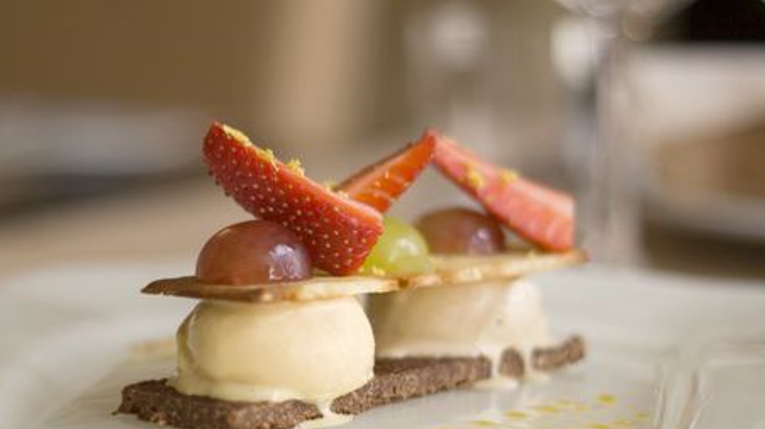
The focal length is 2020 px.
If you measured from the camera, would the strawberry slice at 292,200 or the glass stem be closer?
The strawberry slice

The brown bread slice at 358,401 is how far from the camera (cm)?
About 41 cm

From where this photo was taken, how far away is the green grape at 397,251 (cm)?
About 42 cm

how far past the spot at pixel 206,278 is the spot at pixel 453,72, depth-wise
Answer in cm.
About 30 cm

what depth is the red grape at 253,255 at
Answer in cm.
About 39 cm

